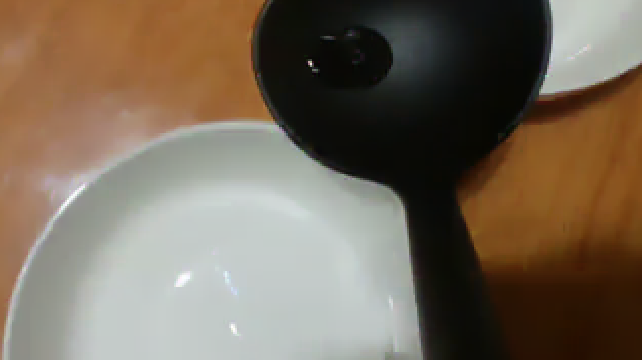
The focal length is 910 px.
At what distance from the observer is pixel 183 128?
440 millimetres

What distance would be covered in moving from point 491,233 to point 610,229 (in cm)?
5.9

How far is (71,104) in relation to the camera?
0.438m

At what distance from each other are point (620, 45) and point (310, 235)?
6.35 inches

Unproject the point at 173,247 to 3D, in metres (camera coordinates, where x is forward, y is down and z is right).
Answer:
(0.416, 0.031, -0.067)

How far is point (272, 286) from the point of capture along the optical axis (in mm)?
422

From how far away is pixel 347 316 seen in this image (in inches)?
16.61

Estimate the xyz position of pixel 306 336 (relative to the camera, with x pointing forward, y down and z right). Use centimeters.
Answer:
(42.2, 7.2, -0.7)

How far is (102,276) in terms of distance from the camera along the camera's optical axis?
15.76 inches

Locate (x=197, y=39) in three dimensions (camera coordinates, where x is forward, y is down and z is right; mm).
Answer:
(446, -69, -60)

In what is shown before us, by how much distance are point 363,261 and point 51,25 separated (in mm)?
188

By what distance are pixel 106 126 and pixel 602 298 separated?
254 millimetres

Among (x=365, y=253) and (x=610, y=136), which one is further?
(x=610, y=136)

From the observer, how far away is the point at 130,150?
404 millimetres

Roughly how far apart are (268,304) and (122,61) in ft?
0.449

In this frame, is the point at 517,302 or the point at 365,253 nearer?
the point at 365,253

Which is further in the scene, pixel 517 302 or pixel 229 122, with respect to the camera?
pixel 517 302

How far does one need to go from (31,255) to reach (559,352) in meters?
0.249

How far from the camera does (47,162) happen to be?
17.09 inches

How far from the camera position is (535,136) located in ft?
1.489

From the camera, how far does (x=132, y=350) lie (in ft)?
1.327
